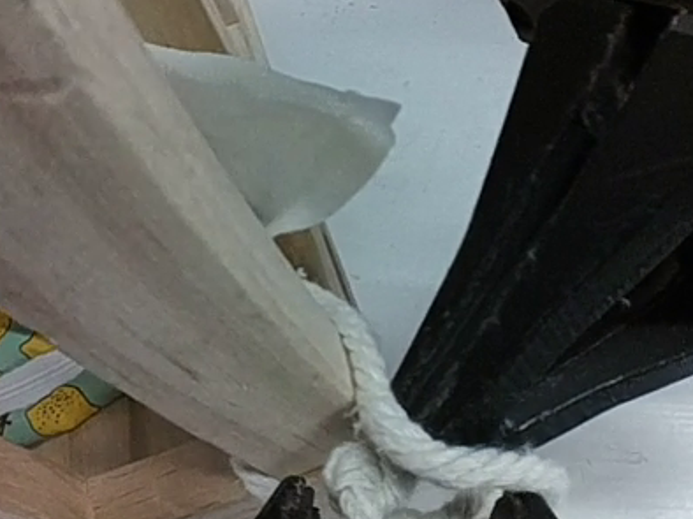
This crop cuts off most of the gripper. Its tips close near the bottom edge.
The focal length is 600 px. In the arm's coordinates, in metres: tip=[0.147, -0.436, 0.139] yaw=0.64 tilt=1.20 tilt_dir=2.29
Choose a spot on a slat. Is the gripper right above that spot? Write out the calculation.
Slat: pixel (30, 143)
Spot straight below the gripper: (407, 505)
Gap right in the picture ≈ -0.012 m
Gap up in the picture ≈ 0.006 m
Picture right, in the arm's axes = (cos(yaw), sin(yaw)) = (cos(0.64), sin(0.64)) = (0.802, 0.597)
Picture up, in the arm's axes = (-sin(yaw), cos(yaw)) = (-0.597, 0.802)
Move = gap right * picture right + gap up * picture up = -0.012 * (0.802, 0.597) + 0.006 * (-0.597, 0.802) = (-0.013, -0.002) m
Target = tip + move = (0.147, -0.436) + (-0.013, -0.002) = (0.134, -0.438) m
Length of the move = sqrt((-0.013)^2 + (-0.002)^2) = 0.013 m
Lined up (within 0.02 m)? 0.013 < 0.02, so yes
